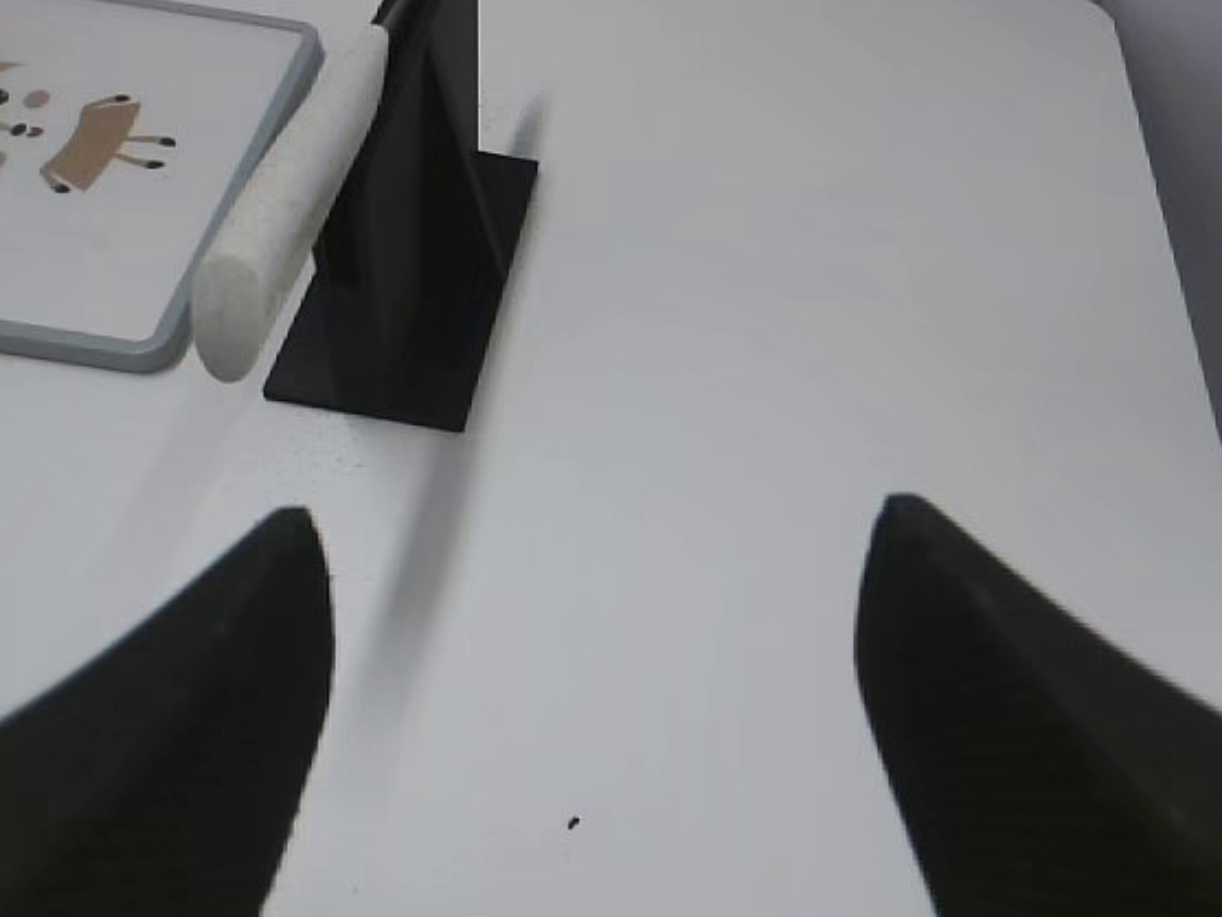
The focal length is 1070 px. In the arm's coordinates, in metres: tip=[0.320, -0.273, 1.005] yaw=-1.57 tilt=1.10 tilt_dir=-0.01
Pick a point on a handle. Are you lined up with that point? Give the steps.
Handle: at (246, 275)
Where the gripper would land, going straight down: below the picture
Offset right in the picture ≈ -0.080 m
Offset up in the picture ≈ 0.124 m
Picture right, in the arm's axes = (cos(yaw), sin(yaw)) = (cos(-1.57), sin(-1.57)) = (0.001, -1.000)
Picture up, in the arm's axes = (-sin(yaw), cos(yaw)) = (1.000, 0.001)
Move = offset right × picture right + offset up × picture up = -0.080 × (0.001, -1.000) + 0.124 × (1.000, 0.001) = (0.124, 0.080) m
Target = tip + move = (0.320, -0.273) + (0.124, 0.080) = (0.444, -0.193) m
Distance to move = √(0.124² + 0.080²) = 0.148 m
Lined up (within 0.02 m)? 0.148 ≥ 0.02, so no
